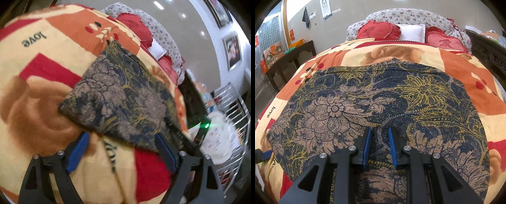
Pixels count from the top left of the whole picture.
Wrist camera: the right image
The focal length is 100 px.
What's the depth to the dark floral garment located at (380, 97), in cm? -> Looks like 15.8 centimetres.
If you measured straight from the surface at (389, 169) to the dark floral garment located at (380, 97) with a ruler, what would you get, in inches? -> Around 4.3 inches.
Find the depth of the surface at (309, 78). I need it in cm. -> Depth: 25.8 centimetres.
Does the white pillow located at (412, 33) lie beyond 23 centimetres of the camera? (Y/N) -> Y.
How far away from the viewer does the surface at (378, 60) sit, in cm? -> 23.0 centimetres from the camera.
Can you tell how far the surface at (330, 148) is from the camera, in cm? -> 10.1 centimetres, roughly.
